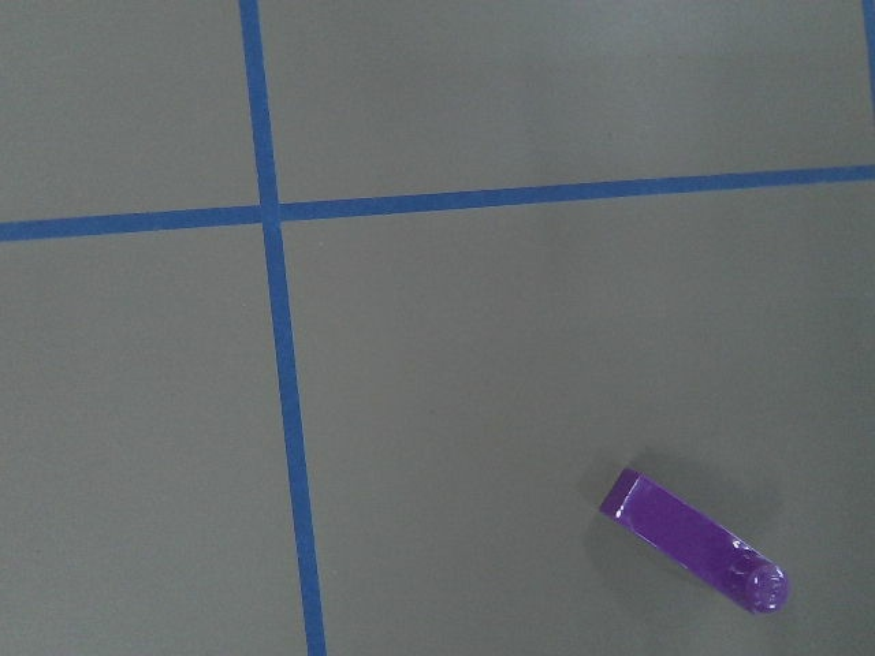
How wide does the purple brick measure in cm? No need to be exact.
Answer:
3 cm
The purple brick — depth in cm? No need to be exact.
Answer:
36 cm
